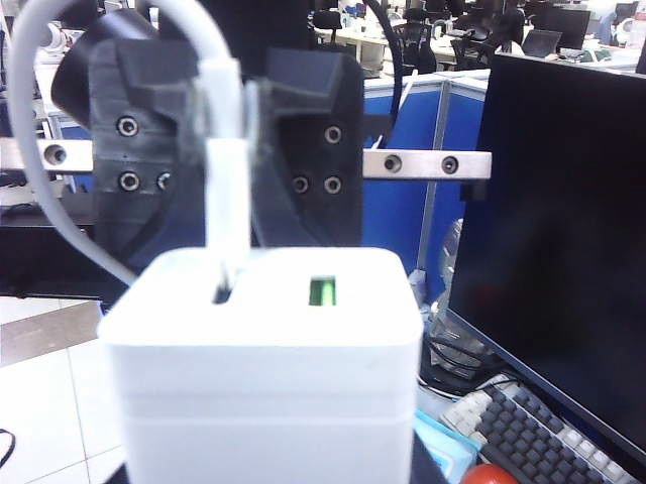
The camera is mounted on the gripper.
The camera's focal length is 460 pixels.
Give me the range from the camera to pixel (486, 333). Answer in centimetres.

62

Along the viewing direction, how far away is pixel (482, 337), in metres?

0.63

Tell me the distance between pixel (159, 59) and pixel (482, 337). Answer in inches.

23

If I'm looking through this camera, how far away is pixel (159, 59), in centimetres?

13

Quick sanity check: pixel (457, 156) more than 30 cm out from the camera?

No

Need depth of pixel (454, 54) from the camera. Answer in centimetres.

273

